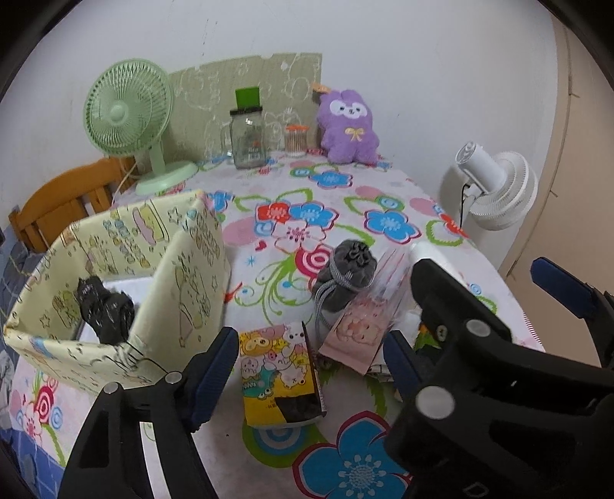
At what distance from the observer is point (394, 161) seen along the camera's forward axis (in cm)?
64.3

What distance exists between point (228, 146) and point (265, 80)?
21.0 centimetres

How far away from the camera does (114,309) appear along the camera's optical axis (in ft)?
0.476

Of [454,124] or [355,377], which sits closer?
[355,377]

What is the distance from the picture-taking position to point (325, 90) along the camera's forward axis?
46.7 cm

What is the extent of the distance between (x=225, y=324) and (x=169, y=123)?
606 mm

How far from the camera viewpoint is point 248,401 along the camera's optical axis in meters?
0.127

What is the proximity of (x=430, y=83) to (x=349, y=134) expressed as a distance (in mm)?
366

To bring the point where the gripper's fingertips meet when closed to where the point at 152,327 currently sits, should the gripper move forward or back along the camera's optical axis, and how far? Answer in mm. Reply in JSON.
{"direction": "back", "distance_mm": 43}

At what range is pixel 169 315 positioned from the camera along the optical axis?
0.339 ft

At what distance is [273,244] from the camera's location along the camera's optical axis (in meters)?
0.277

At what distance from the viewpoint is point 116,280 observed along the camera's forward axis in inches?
8.38

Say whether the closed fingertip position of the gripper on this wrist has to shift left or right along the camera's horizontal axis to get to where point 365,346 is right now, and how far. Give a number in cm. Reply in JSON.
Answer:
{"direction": "right", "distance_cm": 4.2}

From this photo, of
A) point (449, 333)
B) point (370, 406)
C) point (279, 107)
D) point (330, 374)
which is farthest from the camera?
point (279, 107)

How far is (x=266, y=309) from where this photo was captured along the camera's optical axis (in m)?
0.209

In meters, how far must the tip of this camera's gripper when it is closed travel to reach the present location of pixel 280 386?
0.044

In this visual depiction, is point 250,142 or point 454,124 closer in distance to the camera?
point 250,142

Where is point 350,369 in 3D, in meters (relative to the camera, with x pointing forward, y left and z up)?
(0.165, -0.031, -0.077)

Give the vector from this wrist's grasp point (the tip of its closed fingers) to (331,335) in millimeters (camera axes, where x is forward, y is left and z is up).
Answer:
(45, -17, -17)

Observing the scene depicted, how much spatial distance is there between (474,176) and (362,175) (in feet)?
1.272

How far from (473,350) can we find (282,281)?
0.661 ft

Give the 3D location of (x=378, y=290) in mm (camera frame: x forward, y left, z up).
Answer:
(179, -54, -18)

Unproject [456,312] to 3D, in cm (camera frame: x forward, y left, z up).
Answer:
(6.4, -4.7, -1.4)

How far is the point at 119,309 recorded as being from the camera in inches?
5.84

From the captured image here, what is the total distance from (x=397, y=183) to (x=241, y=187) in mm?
297

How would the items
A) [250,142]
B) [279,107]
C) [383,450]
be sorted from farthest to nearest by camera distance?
[279,107] → [250,142] → [383,450]

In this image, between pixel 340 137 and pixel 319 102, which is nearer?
pixel 340 137
